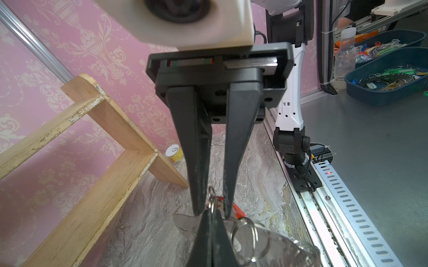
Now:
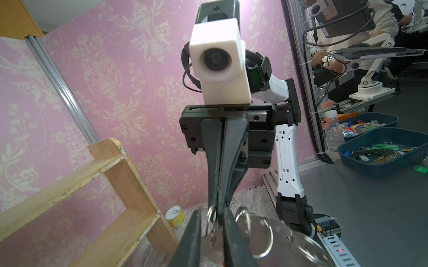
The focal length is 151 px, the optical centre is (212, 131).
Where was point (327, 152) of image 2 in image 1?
[332, 82]
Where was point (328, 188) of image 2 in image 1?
[326, 119]
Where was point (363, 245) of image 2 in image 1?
[351, 168]
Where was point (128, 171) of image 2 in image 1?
[114, 113]
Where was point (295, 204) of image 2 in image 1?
[293, 137]
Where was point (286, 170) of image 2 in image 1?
[287, 103]
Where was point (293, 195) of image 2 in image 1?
[291, 129]
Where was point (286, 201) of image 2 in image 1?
[283, 135]
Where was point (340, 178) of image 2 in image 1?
[341, 109]
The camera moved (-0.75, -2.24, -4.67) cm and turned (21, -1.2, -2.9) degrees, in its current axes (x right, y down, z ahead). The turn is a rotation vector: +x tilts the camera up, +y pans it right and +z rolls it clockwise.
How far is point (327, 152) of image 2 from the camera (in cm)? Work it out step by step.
In image 1: (332, 82)
Lens distortion: small
Corrected for the turn = (332, 82) rotated by (-21, 1.2, 2.9) degrees = (333, 145)
Shift in y = 145 - 152 = -7 px, too small to triangulate
Depth ≈ 68.8 cm
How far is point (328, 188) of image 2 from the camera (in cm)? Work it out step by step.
In image 1: (326, 119)
Lens distortion: small
Corrected for the turn = (326, 119) rotated by (-21, 1.2, 2.9) degrees = (336, 182)
Shift in x = 336 - 328 = 8 px, too small to triangulate
Depth ≈ 56.3 cm
